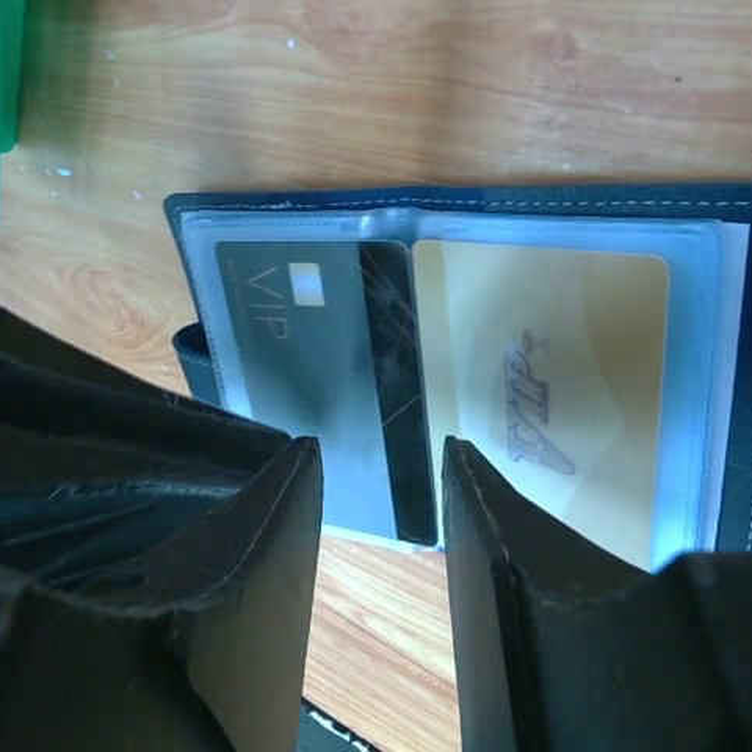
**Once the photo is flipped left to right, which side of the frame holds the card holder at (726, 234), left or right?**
left

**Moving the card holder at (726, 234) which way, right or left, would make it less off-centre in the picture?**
left

